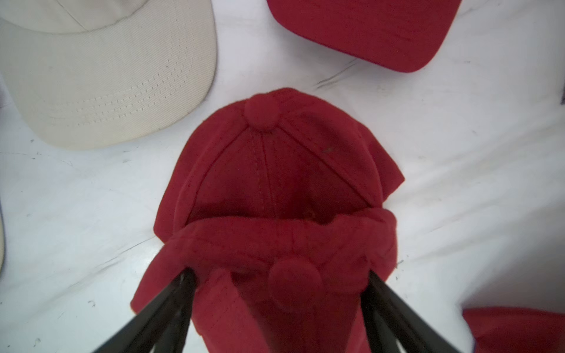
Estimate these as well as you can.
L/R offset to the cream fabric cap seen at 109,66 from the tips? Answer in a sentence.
The left/right gap between the gripper fingers and the cream fabric cap seen at 109,66 measures 12.3 centimeters left.
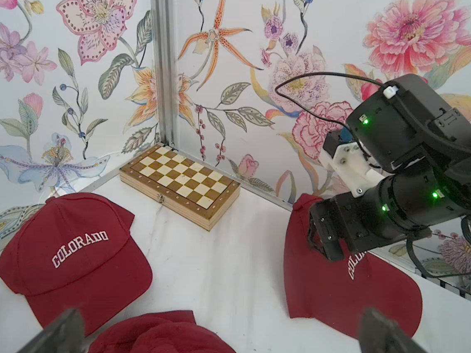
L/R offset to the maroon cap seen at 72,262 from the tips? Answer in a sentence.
The left/right gap between the gripper fingers and the maroon cap seen at 72,262 measures 21.6 centimeters left.
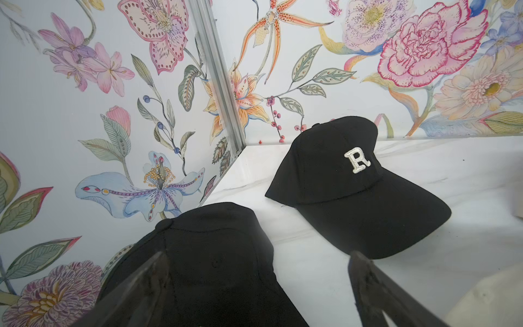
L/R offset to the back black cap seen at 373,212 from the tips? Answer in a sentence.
The left/right gap between the gripper fingers and the back black cap seen at 373,212 measures 14.1 centimeters right.
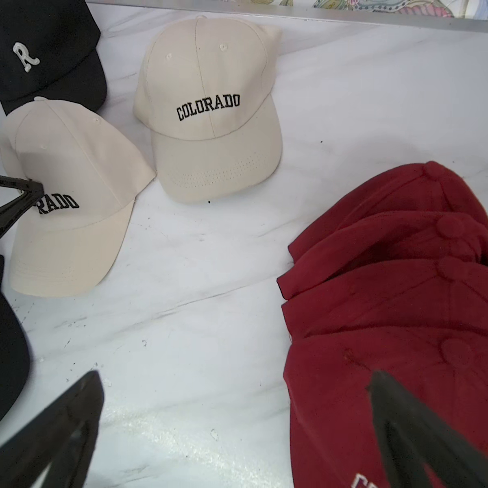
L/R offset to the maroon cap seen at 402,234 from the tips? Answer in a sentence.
The left/right gap between the gripper fingers and the maroon cap seen at 402,234 measures 12.8 centimeters right.
